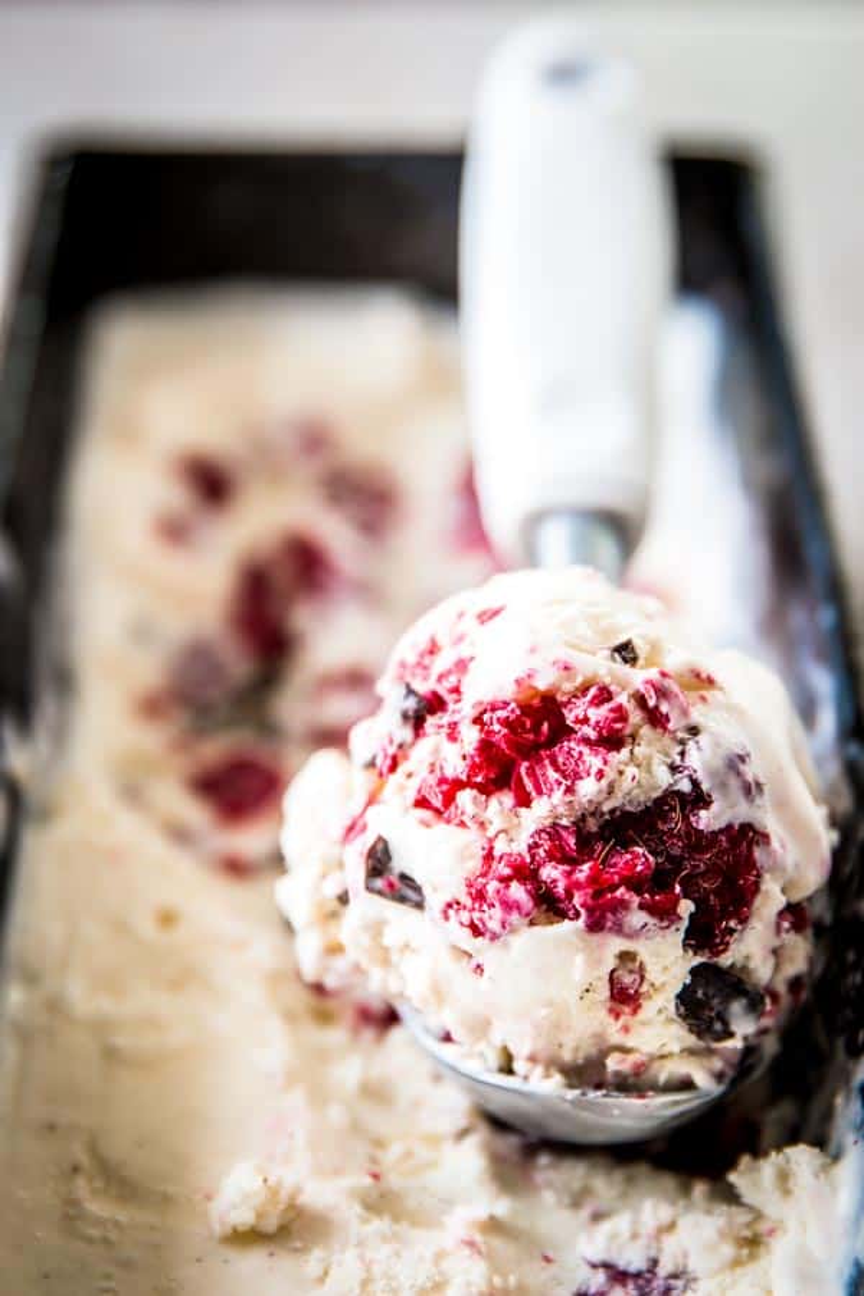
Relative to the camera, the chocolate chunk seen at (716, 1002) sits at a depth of 11 in.
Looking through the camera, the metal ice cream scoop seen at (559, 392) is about 14 in away.
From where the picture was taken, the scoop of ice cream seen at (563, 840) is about 11 in away.
